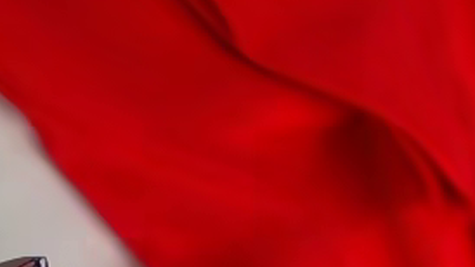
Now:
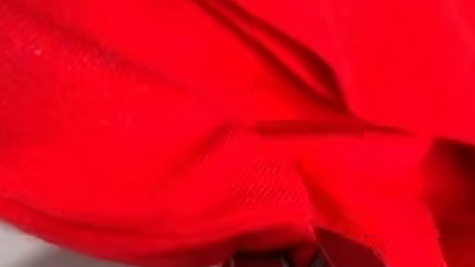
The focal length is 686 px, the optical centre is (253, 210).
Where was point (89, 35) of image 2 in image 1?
[187, 135]
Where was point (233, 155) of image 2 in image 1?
[288, 170]
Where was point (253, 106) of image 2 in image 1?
[292, 133]
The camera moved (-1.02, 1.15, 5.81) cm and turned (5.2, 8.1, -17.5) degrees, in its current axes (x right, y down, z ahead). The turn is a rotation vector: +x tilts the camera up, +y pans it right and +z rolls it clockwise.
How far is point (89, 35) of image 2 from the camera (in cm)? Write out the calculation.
Same point in image 1: (187, 135)
Lens distortion: small
With the camera's turn undone = (187, 135) rotated by (-5.2, -8.1, 17.5) degrees = (106, 164)
Shift in y = 164 - 35 = 129 px
Pixels from centre = 164 - 210 = -46 px
Depth = (focal length × move down - pixels from centre × move ahead) / shift = (686 × 1.15 - (-46) × 5.81) / 129 = (788.9 - (-267.26)) / 129 = 1056.16 / 129 = 8.2 cm
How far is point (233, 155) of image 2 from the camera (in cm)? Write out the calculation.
Same point in image 1: (288, 170)
Lens distortion: small
With the camera's turn undone = (288, 170) rotated by (-5.2, -8.1, 17.5) degrees = (193, 229)
Shift in y = 229 - 155 = 74 px
Pixels from centre = 229 - 210 = 19 px
Depth = (focal length × move down - pixels from centre × move ahead) / shift = (686 × 1.15 - 19 × 5.81) / 74 = (788.9 - 110.39) / 74 = 678.51 / 74 = 9.2 cm
